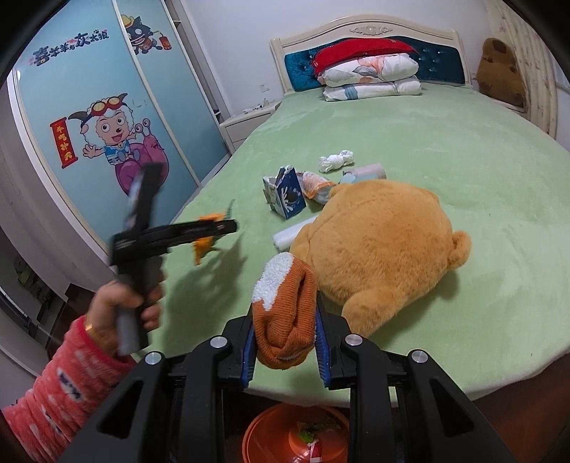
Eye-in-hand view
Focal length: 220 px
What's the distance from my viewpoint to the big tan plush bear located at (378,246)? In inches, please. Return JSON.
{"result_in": 7.3}

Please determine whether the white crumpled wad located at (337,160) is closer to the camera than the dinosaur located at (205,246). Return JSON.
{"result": false}

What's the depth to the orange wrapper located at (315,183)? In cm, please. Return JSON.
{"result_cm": 37.4}

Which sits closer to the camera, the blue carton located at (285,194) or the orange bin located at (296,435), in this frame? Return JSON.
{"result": "blue carton"}

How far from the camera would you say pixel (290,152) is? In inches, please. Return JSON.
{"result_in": 24.8}

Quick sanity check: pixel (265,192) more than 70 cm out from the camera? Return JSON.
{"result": false}

